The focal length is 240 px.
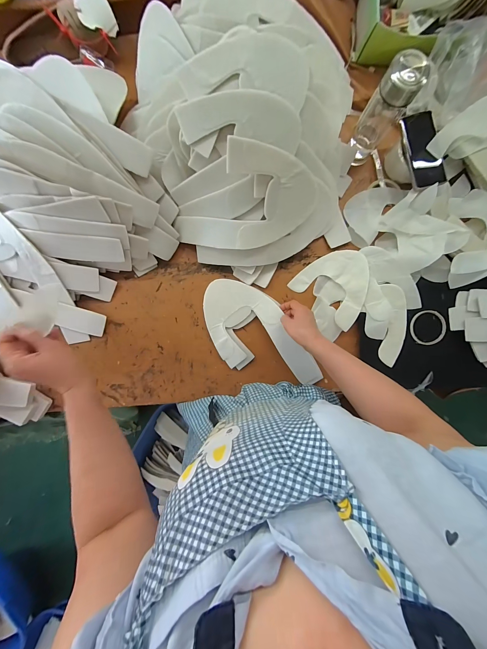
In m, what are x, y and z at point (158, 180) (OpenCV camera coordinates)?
(-0.182, -0.308, 0.529)

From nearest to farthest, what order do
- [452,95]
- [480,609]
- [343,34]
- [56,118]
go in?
[480,609] < [56,118] < [452,95] < [343,34]

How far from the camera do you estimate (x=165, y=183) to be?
0.53 meters

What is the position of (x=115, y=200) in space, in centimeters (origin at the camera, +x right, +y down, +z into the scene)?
(-24.7, -24.0, 47.8)

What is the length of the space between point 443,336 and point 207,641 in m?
0.69

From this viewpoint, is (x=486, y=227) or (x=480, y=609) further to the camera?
(x=486, y=227)

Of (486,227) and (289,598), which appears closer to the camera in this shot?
(289,598)

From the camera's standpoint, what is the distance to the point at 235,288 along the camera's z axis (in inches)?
23.06

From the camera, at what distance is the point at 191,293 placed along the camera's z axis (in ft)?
1.99

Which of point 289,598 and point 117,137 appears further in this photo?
point 117,137

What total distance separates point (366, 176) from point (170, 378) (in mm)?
702

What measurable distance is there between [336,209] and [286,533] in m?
0.61

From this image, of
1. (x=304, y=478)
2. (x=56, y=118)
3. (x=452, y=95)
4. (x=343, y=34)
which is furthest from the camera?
(x=343, y=34)

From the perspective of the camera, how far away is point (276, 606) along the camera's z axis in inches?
5.70

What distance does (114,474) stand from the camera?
1.164ft

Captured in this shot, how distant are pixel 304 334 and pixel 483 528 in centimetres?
35.6

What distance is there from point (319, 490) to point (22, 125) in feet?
2.28

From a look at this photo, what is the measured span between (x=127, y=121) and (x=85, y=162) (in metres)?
0.17

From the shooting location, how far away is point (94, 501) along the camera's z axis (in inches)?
13.04

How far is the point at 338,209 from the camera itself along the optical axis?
0.58 meters

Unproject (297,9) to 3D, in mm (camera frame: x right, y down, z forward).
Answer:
(108, -626, 494)

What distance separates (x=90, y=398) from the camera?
36.9 centimetres

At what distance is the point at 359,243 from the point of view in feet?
1.93
